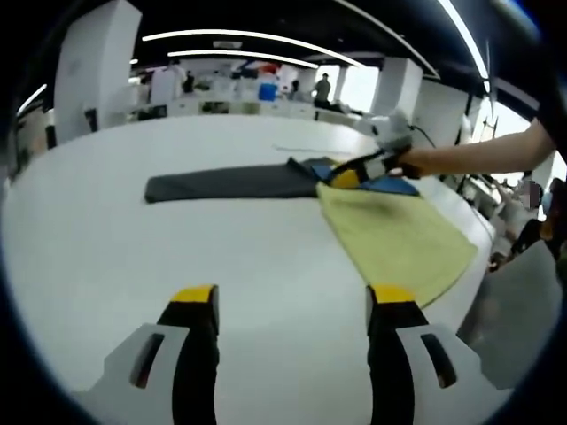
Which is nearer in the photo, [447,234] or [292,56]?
[447,234]

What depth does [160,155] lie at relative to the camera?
1.257 feet

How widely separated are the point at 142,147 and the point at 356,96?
5.779 meters

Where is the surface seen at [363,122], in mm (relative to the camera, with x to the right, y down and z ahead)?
(1078, -1278, 2433)

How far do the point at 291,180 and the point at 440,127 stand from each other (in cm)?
479.0

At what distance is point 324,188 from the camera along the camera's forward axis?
361 millimetres

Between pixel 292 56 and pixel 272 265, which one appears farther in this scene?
pixel 292 56

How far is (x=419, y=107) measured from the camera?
11.173ft

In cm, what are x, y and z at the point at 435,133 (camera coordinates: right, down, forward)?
(343.2, -179.7, 321.4)

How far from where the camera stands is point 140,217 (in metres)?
0.209

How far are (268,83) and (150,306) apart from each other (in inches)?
105.99

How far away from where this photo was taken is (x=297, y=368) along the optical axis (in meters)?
0.112

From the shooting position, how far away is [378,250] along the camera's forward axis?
0.805 feet

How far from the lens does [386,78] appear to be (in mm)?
3218

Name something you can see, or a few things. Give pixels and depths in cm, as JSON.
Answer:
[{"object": "white table", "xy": [177, 257], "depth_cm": 17.8}, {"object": "yellow garment", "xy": [399, 235], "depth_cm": 28.2}, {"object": "dark grey sheet", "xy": [230, 183], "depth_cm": 32.1}]

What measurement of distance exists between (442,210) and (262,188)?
1.642ft

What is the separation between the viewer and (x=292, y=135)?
0.687 m

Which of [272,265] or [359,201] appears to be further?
[359,201]
